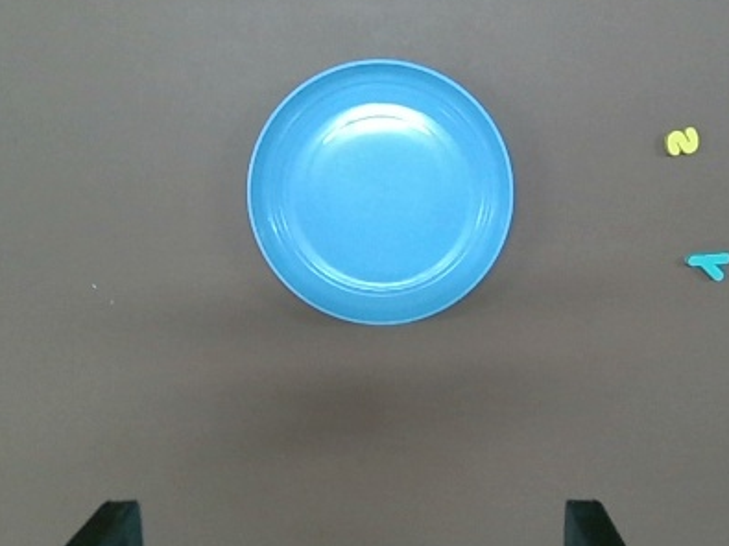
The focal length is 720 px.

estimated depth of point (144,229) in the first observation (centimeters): 56.2
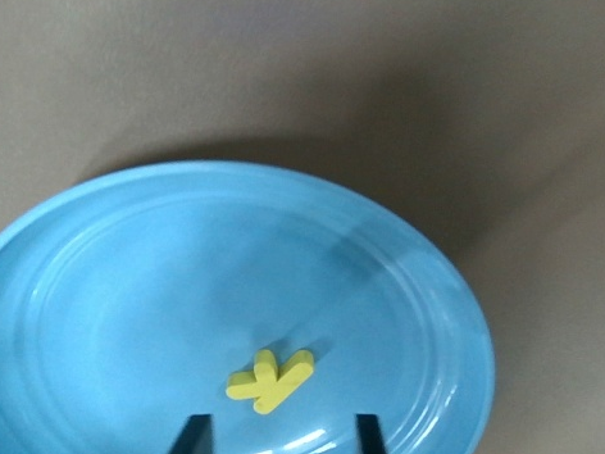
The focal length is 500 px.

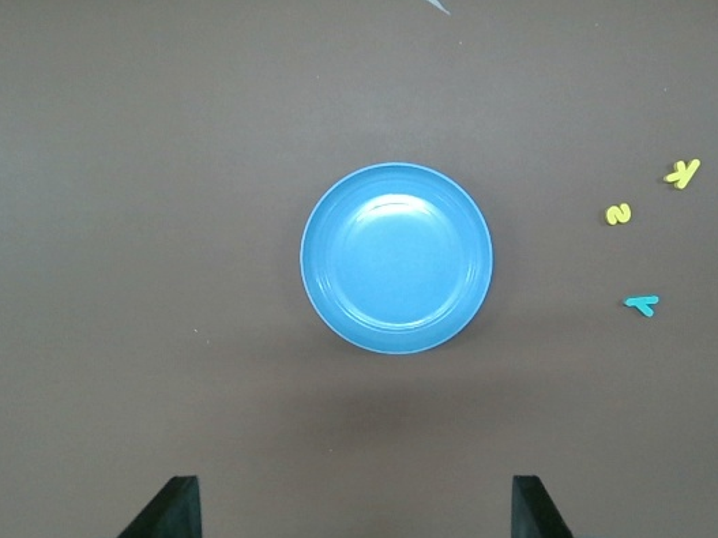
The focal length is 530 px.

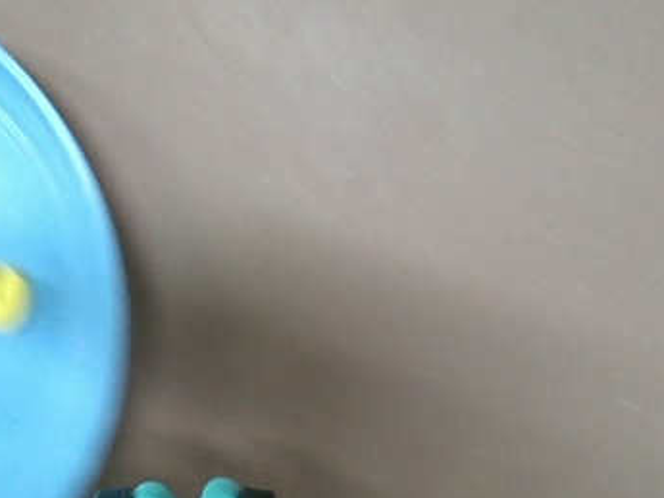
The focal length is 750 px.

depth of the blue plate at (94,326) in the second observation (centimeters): 18.8
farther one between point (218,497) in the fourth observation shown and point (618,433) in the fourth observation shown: point (618,433) in the fourth observation shown
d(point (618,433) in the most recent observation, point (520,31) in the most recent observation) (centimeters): 12.3
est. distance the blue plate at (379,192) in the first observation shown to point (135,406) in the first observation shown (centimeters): 26.1
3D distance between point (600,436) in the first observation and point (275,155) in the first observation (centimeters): 34.6
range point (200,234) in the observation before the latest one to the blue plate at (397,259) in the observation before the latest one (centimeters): 21.3
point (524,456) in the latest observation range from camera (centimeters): 23.5
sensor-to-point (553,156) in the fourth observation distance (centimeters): 22.7
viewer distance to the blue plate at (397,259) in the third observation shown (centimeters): 56.0
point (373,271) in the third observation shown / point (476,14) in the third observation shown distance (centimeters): 28.2
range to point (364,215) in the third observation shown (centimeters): 55.8
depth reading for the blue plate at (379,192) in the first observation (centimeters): 54.8
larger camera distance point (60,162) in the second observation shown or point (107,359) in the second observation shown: point (107,359) in the second observation shown
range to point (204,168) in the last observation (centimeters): 22.1
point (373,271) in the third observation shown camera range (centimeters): 56.3
